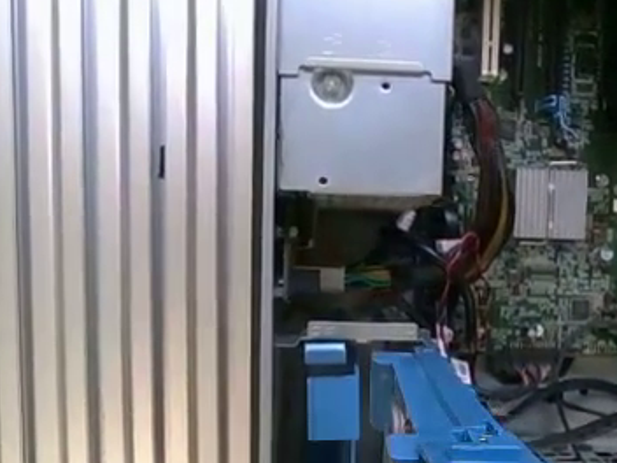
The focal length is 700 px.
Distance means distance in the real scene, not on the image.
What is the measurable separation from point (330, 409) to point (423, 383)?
115mm

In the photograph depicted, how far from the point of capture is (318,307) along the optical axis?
30.1 cm

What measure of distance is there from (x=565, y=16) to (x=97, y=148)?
0.300 meters

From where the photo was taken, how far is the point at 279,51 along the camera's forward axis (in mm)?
278

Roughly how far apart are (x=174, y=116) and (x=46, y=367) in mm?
178

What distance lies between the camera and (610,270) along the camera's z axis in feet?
1.367

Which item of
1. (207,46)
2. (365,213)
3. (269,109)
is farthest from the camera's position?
(207,46)

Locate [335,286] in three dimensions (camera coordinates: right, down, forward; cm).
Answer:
(1.4, 2.7, 34.2)

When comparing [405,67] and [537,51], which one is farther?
[537,51]

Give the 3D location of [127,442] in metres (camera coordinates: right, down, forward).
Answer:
(-0.117, 0.137, 0.451)

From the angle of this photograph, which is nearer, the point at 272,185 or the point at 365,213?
the point at 272,185

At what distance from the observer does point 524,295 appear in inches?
16.51

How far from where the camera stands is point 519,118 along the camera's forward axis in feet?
1.384

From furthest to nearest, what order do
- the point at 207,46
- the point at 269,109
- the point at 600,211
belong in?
the point at 207,46, the point at 600,211, the point at 269,109

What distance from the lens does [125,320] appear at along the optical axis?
455mm

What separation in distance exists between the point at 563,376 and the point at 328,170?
0.245 meters

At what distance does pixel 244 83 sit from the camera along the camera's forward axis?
278 millimetres

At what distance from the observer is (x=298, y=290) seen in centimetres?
30.2

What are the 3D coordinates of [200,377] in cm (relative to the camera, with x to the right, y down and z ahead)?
(-6.8, 9.4, 44.5)

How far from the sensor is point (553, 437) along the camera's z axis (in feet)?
1.356

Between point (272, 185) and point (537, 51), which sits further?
point (537, 51)

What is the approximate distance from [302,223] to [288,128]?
52 mm

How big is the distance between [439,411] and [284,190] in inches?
5.85
